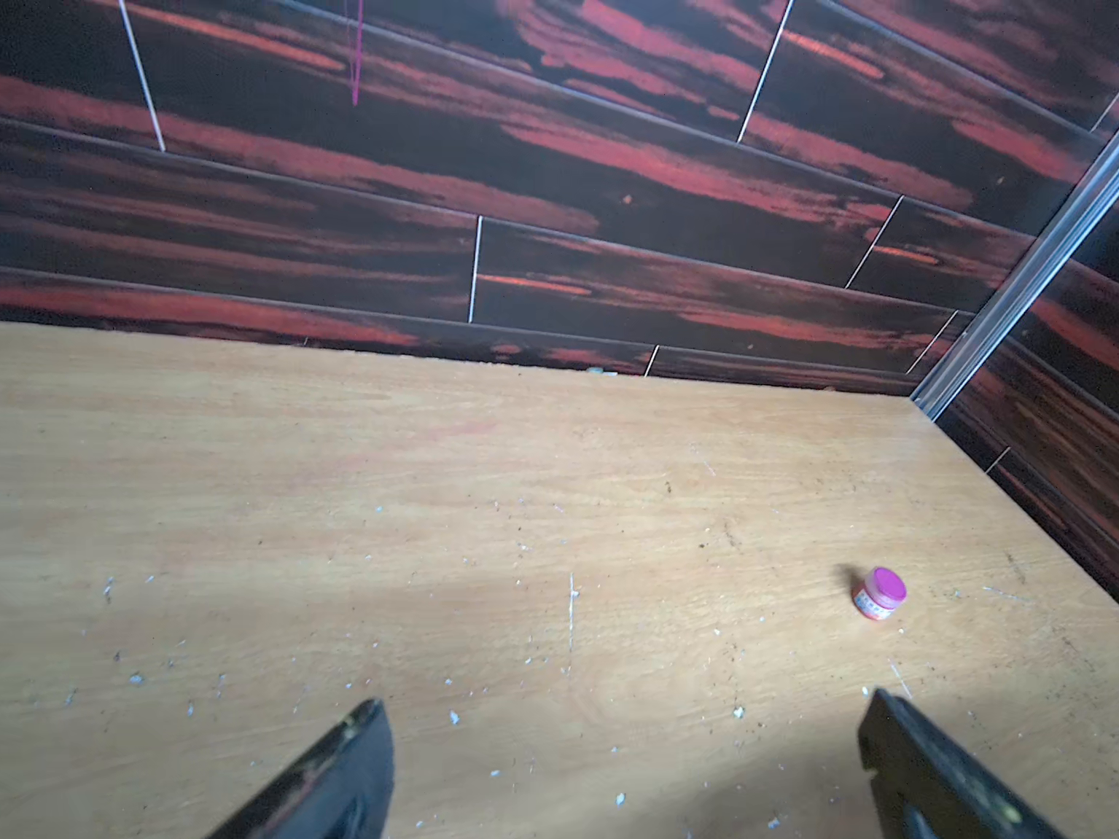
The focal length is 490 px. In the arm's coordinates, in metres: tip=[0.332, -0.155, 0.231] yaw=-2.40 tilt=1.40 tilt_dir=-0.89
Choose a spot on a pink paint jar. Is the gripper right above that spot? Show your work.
Pink paint jar: at (880, 593)
Where the gripper would land: below the picture
Gap right in the picture ≈ 0.286 m
Gap up in the picture ≈ 0.216 m
Picture right, in the arm's axes = (cos(yaw), sin(yaw)) = (cos(-2.40), sin(-2.40)) = (-0.737, -0.675)
Picture up, in the arm's axes = (-sin(yaw), cos(yaw)) = (0.675, -0.737)
Move = gap right × picture right + gap up × picture up = 0.286 × (-0.737, -0.675) + 0.216 × (0.675, -0.737) = (-0.065, -0.352) m
Goal = tip + move = (0.332, -0.155) + (-0.065, -0.352) = (0.267, -0.507) m
Distance to move = √((-0.065)² + (-0.352)²) = 0.358 m
Lined up (within 0.02 m)? 0.358 ≥ 0.02, so no
